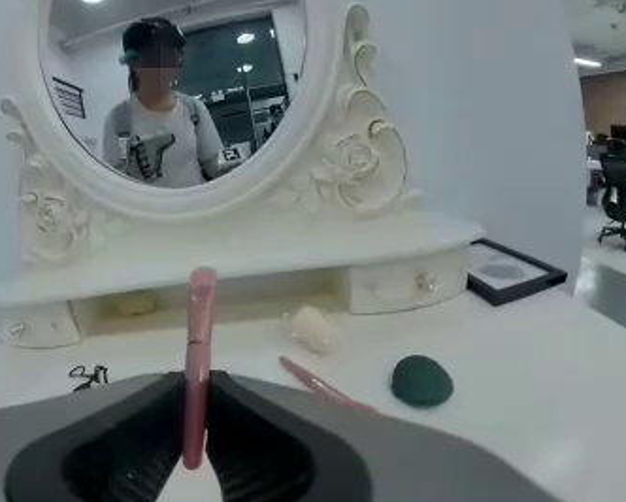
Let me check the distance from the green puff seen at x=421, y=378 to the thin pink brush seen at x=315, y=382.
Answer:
Approximately 95 mm.
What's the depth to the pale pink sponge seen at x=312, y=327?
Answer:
Approximately 319 mm.
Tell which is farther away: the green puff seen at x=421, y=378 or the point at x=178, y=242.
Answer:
The point at x=178, y=242.
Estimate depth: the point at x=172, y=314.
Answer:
Approximately 400 mm.
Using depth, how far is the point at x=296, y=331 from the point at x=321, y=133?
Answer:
Approximately 271 mm.
